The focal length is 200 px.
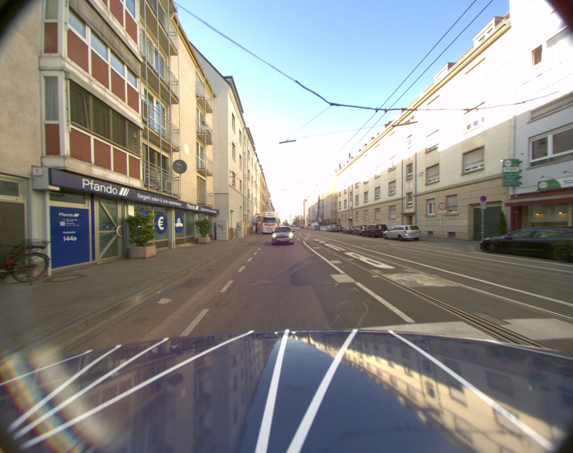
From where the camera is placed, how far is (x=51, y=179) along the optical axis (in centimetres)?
524

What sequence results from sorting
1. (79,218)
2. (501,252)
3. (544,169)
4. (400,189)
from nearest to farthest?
(79,218) < (501,252) < (544,169) < (400,189)

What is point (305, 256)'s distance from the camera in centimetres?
1038

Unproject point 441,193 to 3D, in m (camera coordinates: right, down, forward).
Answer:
(14.33, -3.29, 18.74)

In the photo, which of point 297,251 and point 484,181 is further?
point 484,181

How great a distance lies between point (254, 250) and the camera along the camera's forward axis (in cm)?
1366

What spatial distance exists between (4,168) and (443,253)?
16.9 metres

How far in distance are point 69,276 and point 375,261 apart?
10.8 m

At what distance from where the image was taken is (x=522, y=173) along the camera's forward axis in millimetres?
12456

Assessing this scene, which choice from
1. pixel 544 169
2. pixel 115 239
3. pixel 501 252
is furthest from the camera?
pixel 544 169

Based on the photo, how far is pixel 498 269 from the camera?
705 cm

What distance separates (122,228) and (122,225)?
0.14 meters

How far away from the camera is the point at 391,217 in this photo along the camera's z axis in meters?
27.7

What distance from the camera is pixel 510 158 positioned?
12987 millimetres

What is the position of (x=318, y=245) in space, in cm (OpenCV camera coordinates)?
(237, 131, 1547)

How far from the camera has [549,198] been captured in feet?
35.3

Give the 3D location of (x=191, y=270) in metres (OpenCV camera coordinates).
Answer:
(-3.38, 1.47, 7.04)

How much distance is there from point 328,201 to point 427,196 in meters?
35.1

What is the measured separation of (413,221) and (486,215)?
7.70 m

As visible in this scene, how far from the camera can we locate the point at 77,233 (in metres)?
6.48

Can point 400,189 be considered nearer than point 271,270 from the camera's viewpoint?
No

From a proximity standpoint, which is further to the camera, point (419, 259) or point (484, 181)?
point (484, 181)

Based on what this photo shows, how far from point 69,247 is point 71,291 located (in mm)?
2361
